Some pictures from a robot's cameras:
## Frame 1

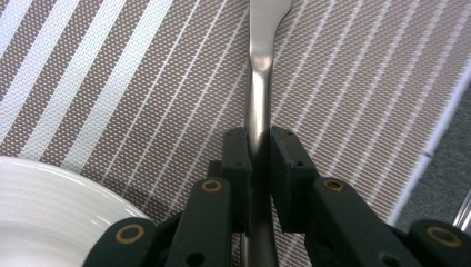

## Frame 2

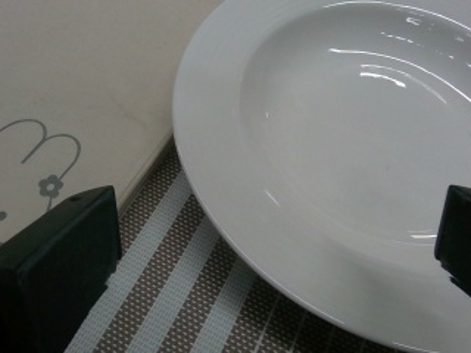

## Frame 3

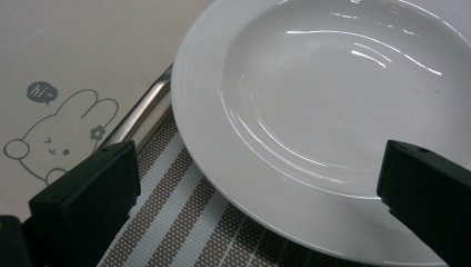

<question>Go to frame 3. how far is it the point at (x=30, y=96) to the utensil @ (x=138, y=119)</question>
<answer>10.0 cm</answer>
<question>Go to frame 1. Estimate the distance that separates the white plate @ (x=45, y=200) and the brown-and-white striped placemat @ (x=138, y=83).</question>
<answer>6.5 cm</answer>
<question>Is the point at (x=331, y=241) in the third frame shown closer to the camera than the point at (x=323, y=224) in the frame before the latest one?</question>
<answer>yes</answer>
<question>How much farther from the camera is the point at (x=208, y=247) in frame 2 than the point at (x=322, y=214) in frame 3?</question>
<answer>3.4 cm</answer>
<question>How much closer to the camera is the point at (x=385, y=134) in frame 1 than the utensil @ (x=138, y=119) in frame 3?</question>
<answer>4.4 cm</answer>
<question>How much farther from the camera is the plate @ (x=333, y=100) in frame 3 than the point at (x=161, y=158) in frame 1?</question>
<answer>3.8 cm</answer>
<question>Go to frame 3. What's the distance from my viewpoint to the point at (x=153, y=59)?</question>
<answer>19.9 cm</answer>
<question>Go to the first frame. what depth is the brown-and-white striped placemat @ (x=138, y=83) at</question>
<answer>12.5 cm</answer>
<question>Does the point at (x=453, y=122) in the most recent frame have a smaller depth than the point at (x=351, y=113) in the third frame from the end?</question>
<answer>no</answer>
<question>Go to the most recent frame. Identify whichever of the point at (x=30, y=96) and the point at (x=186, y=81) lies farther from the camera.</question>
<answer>the point at (x=30, y=96)</answer>
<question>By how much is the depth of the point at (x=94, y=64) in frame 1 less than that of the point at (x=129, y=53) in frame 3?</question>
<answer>7.9 cm</answer>
